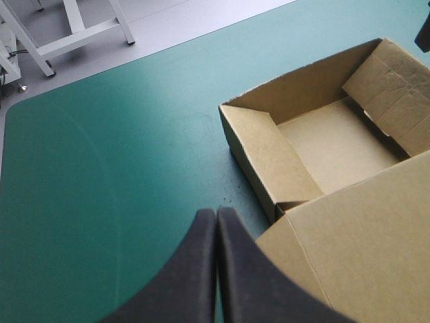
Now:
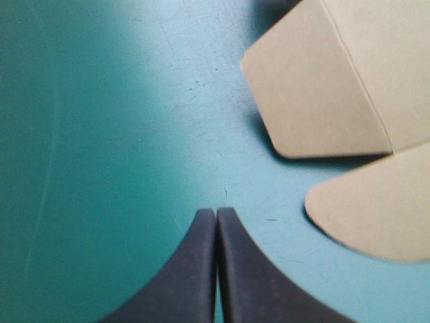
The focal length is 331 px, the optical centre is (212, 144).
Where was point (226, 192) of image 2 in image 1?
hidden
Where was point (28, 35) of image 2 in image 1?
[89, 167]
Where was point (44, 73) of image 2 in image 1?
[105, 200]
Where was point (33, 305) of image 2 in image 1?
out of view
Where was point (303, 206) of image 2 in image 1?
hidden
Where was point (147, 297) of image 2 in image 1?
on the gripper
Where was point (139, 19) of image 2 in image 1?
[173, 149]
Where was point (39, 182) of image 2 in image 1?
[110, 297]
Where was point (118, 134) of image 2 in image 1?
[165, 252]
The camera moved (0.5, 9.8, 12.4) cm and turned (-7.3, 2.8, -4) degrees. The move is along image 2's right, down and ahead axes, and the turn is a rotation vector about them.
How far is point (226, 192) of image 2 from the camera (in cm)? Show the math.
In image 1: hidden, so can't triangulate
Depth by eye ≈ 32.9 cm
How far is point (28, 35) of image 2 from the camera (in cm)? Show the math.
In image 1: (89, 167)
Lens distortion: small
Corrected for the turn = (89, 167) rotated by (7.3, -2.8, 4) degrees = (70, 115)
Parallax in y = 115 − 35 = 80 px
Pixels from centre = 115 − 144 = -29 px
Depth = (focal length × move down − pixels from centre × move ahead) ÷ parallax = (331 × 9.8 − (-29) × 12.4) ÷ 80 = (3243.8 − (-359.6)) ÷ 80 = 3603.4 ÷ 80 = 45.0 cm
